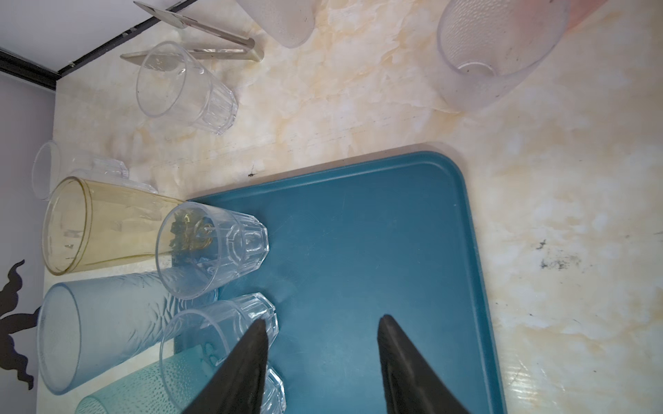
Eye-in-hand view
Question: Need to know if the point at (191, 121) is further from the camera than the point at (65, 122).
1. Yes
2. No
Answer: 2

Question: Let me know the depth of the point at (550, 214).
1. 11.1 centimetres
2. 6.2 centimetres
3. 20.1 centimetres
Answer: 3

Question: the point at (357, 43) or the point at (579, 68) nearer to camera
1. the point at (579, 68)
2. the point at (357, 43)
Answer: 1

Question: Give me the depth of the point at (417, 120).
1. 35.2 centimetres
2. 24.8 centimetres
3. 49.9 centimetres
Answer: 2

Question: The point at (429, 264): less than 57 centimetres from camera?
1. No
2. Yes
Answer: 2

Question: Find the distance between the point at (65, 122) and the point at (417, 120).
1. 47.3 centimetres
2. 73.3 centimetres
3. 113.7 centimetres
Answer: 2

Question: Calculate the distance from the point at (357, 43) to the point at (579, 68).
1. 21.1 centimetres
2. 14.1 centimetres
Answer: 1

